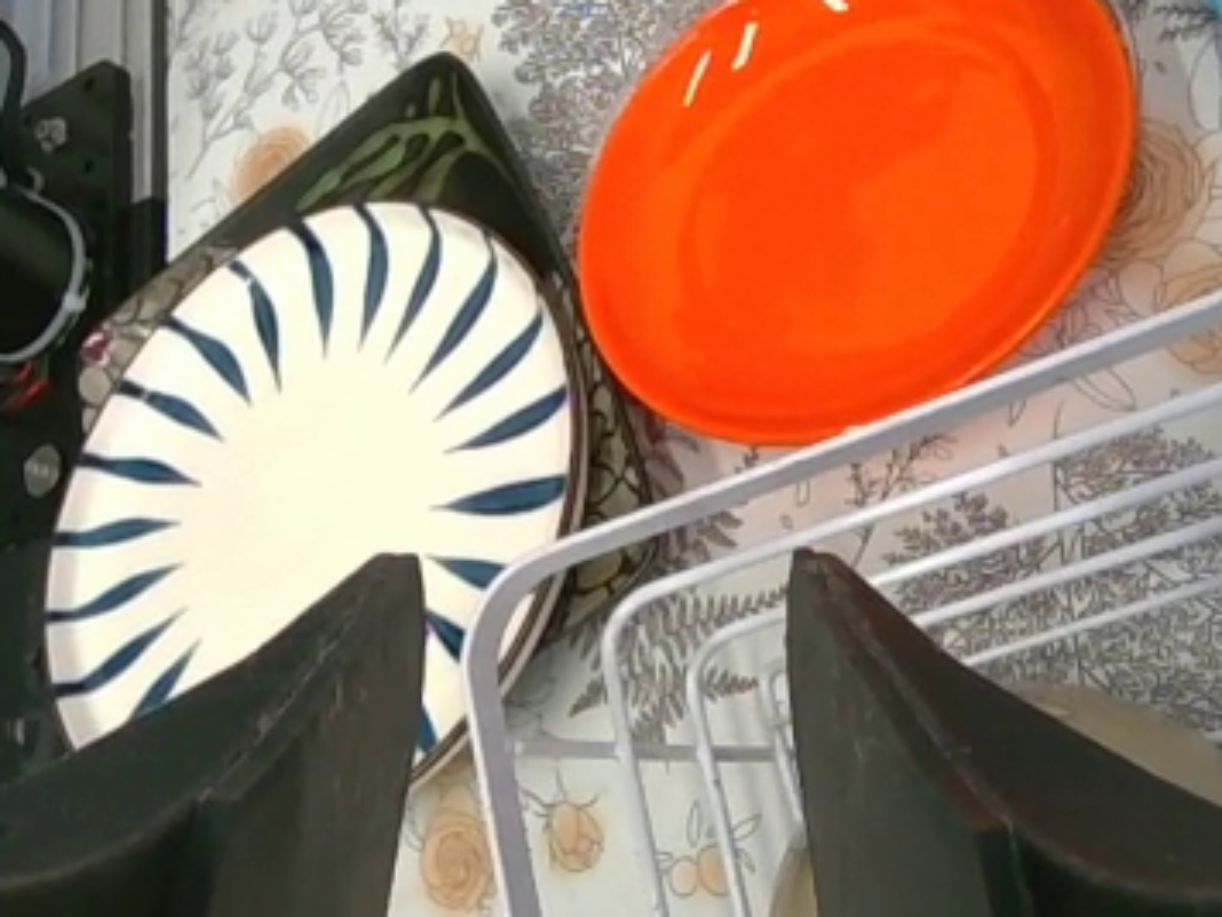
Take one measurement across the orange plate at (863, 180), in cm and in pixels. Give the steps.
Actual span: about 14.9 cm
Edges: (584, 295), (1131, 64)
Apparent span = sqrt((1131 - 584)^2 + (295 - 64)^2) = 594 px
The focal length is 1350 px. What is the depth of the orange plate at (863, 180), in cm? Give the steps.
Depth = focal length * actual span / apparent span = 1350 * 14.9 / 594 = 33.9 cm
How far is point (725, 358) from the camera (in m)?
0.353
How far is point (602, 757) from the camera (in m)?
0.366
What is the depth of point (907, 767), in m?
0.089
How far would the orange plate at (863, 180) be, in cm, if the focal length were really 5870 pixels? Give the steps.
Depth = focal length * actual span / apparent span = 5870 * 14.9 / 594 = 147.2 cm
